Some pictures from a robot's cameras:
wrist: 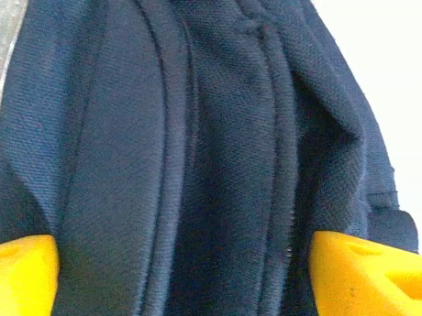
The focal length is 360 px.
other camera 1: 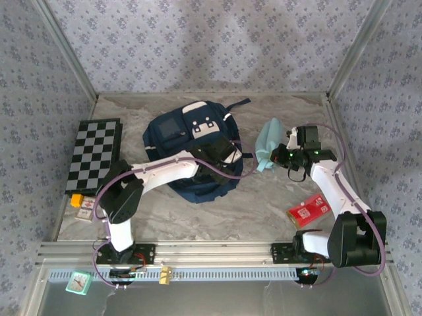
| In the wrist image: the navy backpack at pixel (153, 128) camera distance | 8.8 centimetres |
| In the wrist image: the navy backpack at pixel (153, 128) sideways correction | 0.6 centimetres left |
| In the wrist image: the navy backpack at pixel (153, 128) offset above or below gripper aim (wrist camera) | 3.1 centimetres up |
